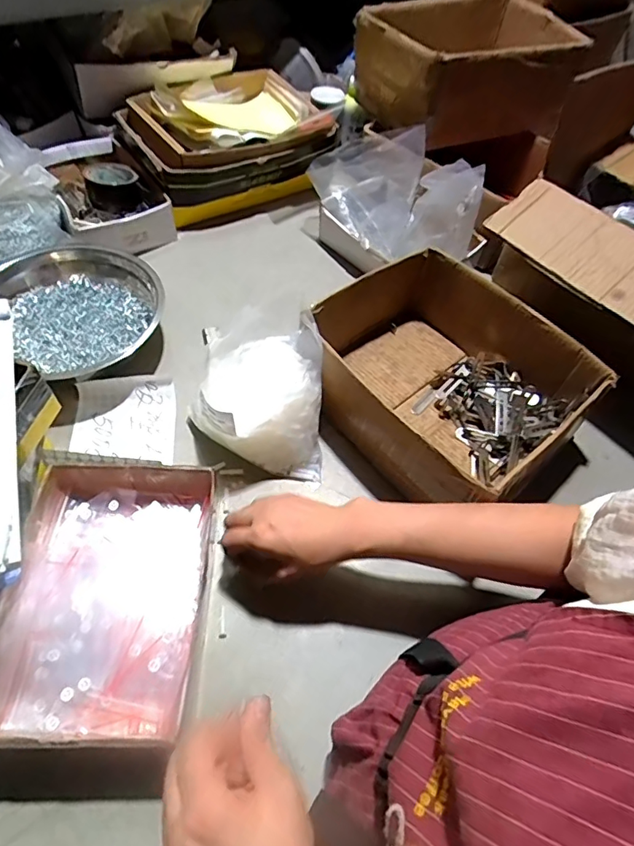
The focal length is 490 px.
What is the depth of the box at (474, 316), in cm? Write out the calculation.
Edge pixels: (317, 302), (534, 477)
True span ≈ 36.7 cm
Span in pixels = √((534 - 317)² + (477 - 302)²) = 279 px
Depth = focal length × true span / span in pixels = 490 × 36.7 / 279 = 64.5 cm
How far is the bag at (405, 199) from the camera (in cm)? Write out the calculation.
Edge pixels: (307, 175), (484, 175)
True span ≈ 29.2 cm
Span in pixels = 484 - 307 = 177 px
Depth = focal length × true span / span in pixels = 490 × 29.2 / 177 = 80.8 cm
